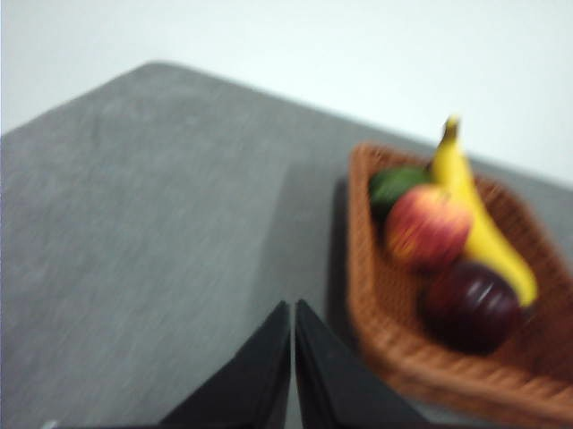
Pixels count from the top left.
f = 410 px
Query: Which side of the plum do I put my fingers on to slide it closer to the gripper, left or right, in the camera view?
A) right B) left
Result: A)
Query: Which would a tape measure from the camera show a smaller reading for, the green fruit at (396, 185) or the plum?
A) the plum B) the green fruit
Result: A)
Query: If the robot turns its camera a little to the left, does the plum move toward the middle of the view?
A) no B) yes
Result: A)
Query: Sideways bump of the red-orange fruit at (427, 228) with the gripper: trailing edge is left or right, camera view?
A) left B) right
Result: A)
